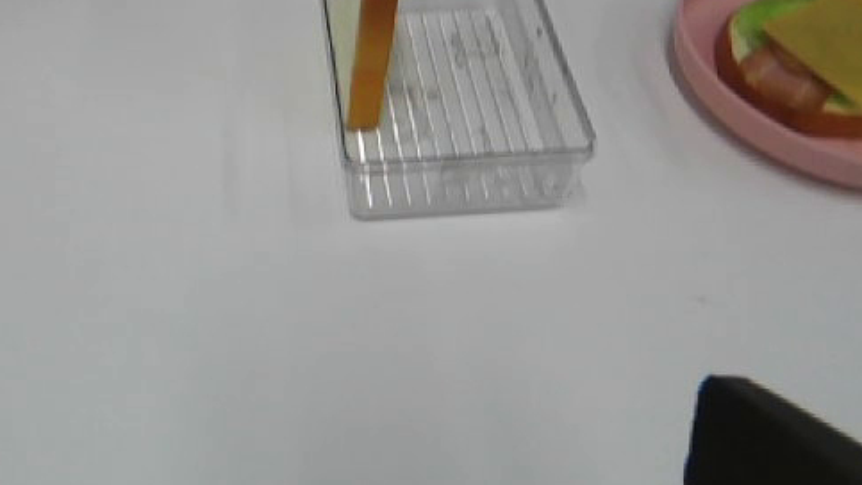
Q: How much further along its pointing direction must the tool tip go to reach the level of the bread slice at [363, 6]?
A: 37 cm.
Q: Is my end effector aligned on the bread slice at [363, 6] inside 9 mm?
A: No.
